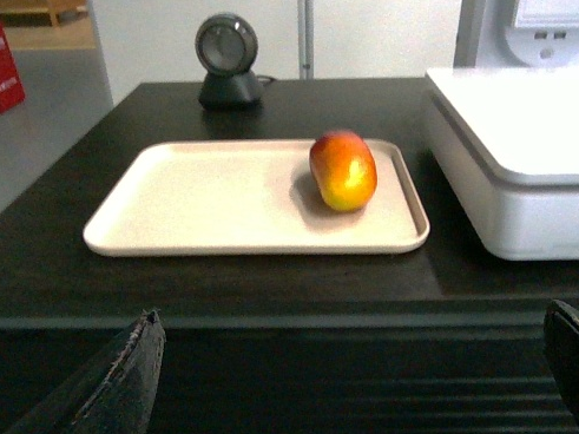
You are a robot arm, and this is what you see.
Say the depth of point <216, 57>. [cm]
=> It's about 71.2 centimeters away.
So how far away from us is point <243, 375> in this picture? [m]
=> The depth is 0.386 meters.
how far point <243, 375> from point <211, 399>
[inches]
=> Estimated: 1.5 inches.
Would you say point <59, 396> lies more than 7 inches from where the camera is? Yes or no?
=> No.
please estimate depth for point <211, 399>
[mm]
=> I'd estimate 398 millimeters.
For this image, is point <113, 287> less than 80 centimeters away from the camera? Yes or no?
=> Yes.
